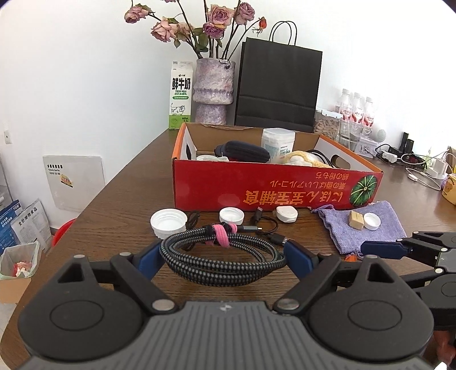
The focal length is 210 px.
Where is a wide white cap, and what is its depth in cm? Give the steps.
Pixel: (230, 215)
Opposite edges: (219, 213), (244, 217)
Apparent span = sqrt((244 - 219)**2 + (217 - 213)**2) = 25 px
Real span ~ 3.1 cm
Depth = focal length * real span / apparent span = 210 * 3.1 / 25 = 26.0 cm
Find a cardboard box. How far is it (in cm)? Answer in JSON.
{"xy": [203, 185], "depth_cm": 25.4}
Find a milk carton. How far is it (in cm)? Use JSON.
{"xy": [182, 70], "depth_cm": 59.9}
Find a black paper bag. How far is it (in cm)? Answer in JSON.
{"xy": [279, 76], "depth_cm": 59.3}
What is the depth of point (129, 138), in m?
0.80
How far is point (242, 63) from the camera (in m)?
0.58
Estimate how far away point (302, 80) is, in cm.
58.8
